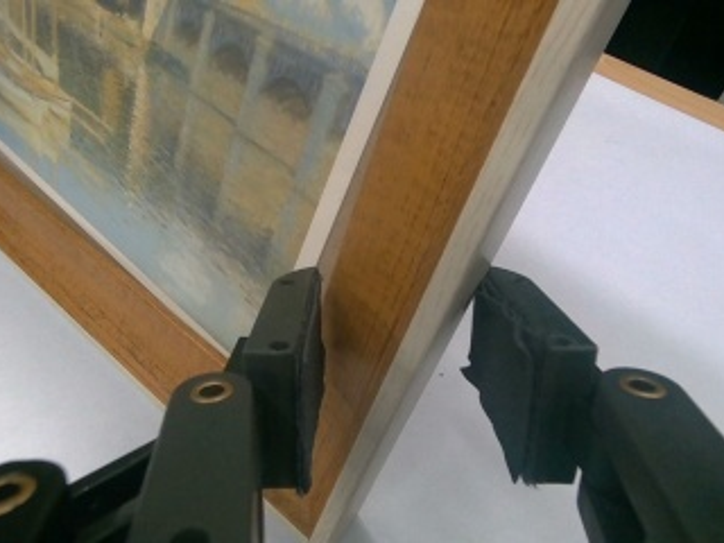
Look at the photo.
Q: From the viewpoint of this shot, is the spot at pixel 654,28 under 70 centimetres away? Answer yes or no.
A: No.
